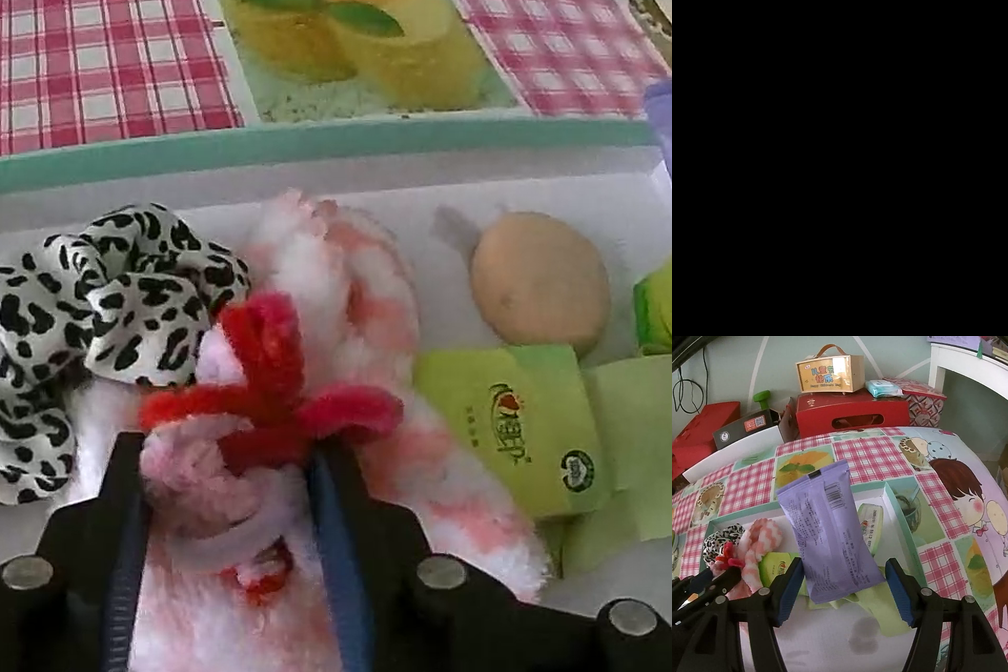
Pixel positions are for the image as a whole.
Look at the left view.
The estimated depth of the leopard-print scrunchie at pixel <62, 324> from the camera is 11.6 cm.
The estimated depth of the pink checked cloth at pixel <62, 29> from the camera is 21.2 cm.
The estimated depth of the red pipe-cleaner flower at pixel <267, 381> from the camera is 11.4 cm.
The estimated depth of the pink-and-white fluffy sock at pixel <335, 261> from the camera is 14.5 cm.
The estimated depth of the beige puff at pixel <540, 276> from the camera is 19.8 cm.
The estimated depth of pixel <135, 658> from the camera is 11.2 cm.
